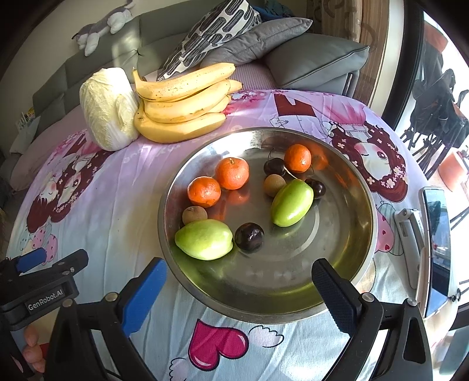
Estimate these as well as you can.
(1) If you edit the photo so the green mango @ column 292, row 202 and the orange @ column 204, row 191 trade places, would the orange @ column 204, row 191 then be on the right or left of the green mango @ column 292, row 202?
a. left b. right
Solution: b
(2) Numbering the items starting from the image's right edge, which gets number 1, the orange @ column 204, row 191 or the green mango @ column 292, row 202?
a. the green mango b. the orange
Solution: a
